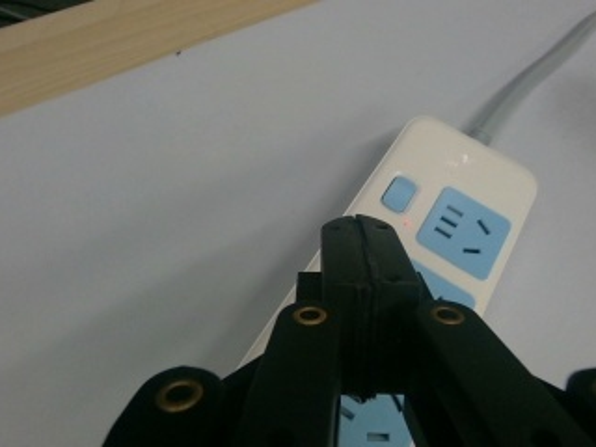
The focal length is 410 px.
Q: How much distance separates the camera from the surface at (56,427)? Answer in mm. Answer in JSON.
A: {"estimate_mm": 163}
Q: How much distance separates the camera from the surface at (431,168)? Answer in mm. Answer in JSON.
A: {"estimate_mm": 187}
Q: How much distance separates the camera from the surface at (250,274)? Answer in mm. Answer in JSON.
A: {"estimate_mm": 193}
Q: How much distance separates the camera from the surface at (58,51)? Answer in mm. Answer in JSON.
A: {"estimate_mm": 260}
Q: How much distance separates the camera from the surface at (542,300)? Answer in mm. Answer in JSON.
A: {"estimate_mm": 194}
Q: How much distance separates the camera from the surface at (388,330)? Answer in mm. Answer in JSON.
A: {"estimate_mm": 79}
